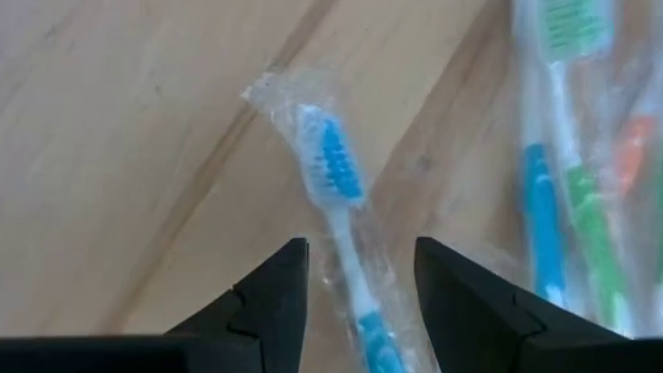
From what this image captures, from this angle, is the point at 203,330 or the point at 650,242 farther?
the point at 650,242

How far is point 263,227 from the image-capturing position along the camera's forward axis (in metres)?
0.115

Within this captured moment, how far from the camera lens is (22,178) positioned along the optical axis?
9.4 centimetres

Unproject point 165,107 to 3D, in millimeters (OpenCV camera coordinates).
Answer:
(-44, -21, 104)

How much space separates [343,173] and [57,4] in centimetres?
8.5

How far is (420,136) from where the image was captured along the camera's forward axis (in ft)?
0.423

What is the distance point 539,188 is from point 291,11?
10.1 centimetres

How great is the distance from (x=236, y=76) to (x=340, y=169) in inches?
1.57

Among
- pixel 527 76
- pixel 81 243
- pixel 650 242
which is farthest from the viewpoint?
pixel 650 242

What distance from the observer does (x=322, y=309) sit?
12.3 cm

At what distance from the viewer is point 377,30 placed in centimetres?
12.1

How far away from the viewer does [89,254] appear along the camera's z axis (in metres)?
0.101

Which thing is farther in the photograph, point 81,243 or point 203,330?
point 81,243

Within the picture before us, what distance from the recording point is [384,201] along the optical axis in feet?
0.417

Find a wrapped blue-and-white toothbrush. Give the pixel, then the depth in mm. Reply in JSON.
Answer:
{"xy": [341, 222], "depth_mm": 121}

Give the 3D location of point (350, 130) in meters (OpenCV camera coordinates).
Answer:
(0.006, -0.017, 0.121)

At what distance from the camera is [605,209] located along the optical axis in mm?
146
